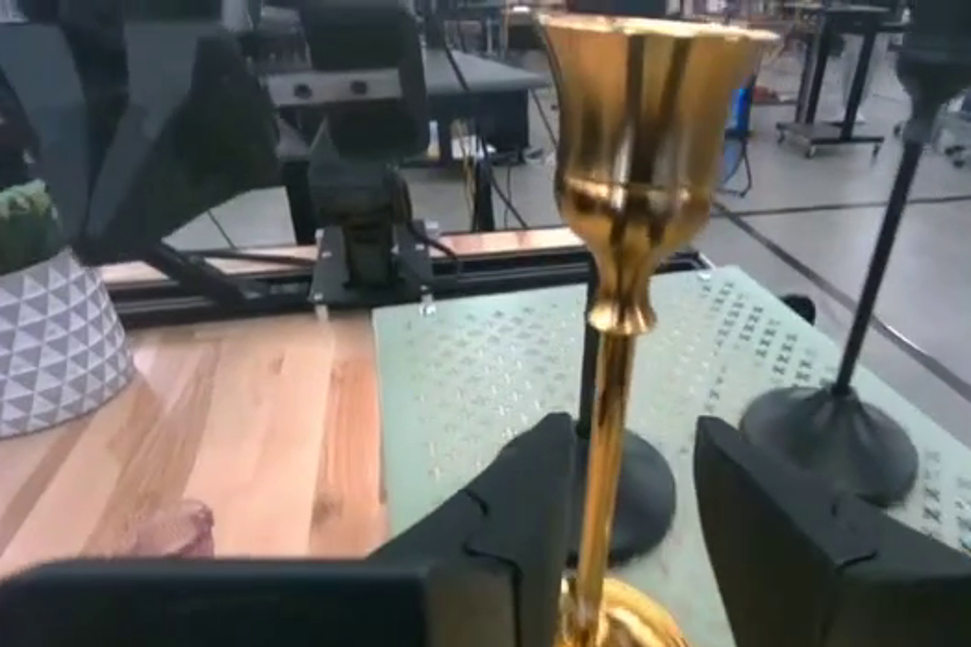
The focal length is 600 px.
<question>Measure the sideways offset of the platform seen at column 479, row 360 from the jaws.</question>
<answer>Left 5.8 centimetres</answer>
<question>Could you say whether the black candle stick holder seen at column 643, row 510 or the gold holder seen at column 647, row 75 is closer to the end effector tips?</question>
<answer>The gold holder</answer>
<question>How far should the end effector advance along its axis to be level with the platform seen at column 479, row 360?</question>
<answer>17.5 centimetres</answer>
